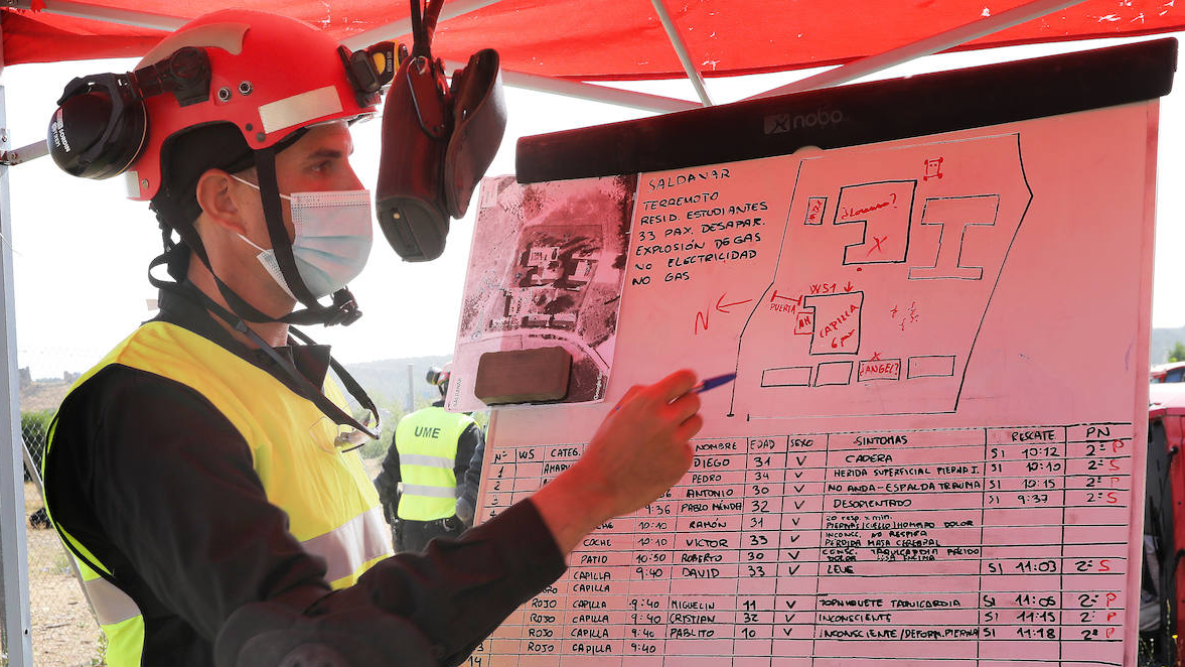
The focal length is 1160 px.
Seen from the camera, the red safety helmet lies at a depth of 123 cm.
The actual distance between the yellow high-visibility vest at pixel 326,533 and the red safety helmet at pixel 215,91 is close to 49 cm.
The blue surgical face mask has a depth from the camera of 126 cm.
